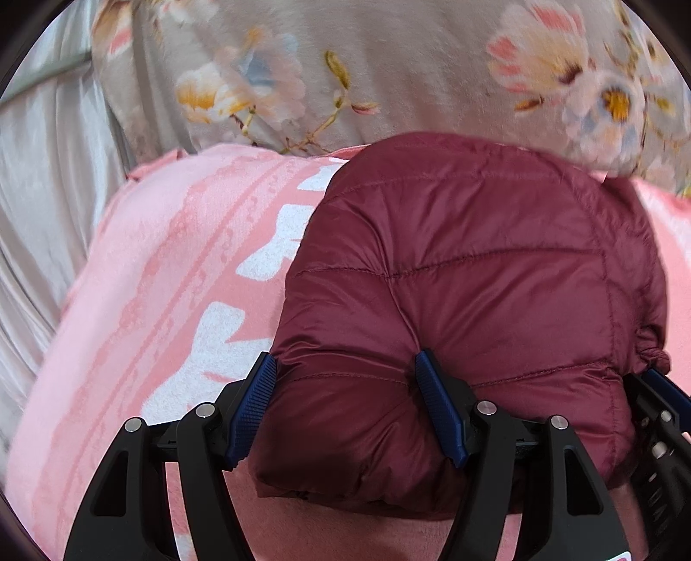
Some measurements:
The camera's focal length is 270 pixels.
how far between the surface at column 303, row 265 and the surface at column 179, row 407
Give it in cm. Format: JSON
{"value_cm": 12.8}
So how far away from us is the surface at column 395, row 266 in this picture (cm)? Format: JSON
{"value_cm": 13.3}
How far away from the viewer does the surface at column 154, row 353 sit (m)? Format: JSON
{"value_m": 0.181}
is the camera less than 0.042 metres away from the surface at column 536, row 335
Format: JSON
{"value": false}
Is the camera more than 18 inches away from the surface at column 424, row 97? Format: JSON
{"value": false}
